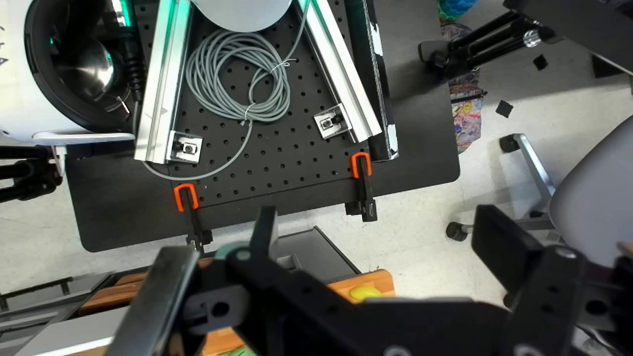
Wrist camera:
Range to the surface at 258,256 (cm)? About 11.3 cm.
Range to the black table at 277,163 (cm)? About 54.9 cm.
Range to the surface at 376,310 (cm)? About 8.5 cm.
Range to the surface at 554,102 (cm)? About 140.3 cm.
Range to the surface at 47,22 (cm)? About 39.8 cm.
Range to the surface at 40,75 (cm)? About 38.2 cm.
